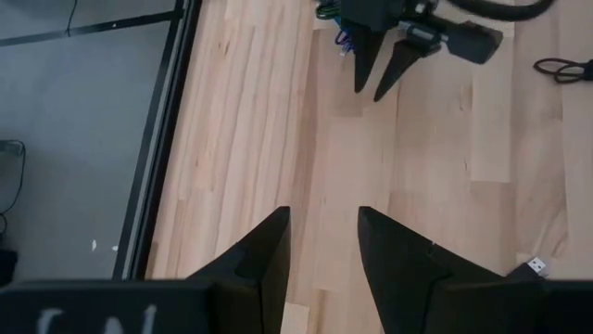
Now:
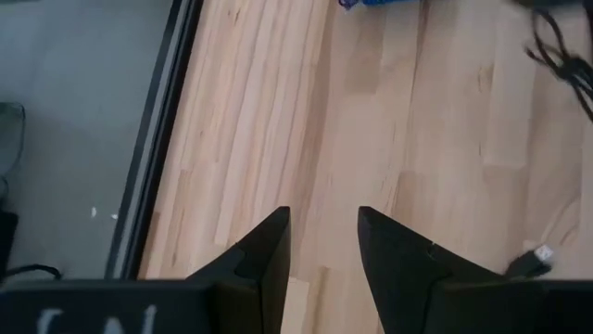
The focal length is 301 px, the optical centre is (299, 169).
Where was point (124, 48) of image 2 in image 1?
[122, 82]
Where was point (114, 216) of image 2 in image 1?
[114, 248]
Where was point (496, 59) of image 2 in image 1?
[474, 79]
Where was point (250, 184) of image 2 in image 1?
[246, 210]
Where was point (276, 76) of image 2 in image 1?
[267, 104]
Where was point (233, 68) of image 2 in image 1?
[225, 98]
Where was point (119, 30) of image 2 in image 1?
[117, 65]
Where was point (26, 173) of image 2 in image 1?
[26, 209]
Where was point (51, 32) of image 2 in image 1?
[51, 70]
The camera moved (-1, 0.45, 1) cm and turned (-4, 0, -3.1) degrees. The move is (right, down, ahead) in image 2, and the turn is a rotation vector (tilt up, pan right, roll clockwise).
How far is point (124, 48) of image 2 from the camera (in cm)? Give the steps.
Same point in image 1: (122, 82)
Lens distortion: small
Without the rotation = (122, 82) rotated by (4, 0, 3.1) degrees = (123, 49)
Parallax in x = 123 − 124 = -1 px, too small to triangulate
Depth ≈ 185.8 cm
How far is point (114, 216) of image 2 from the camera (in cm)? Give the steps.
Same point in image 1: (114, 248)
Lens distortion: small
Without the rotation = (114, 248) rotated by (4, 0, 3.1) degrees = (113, 216)
Parallax in x = 113 − 114 = -1 px, too small to triangulate
Depth ≈ 164.0 cm
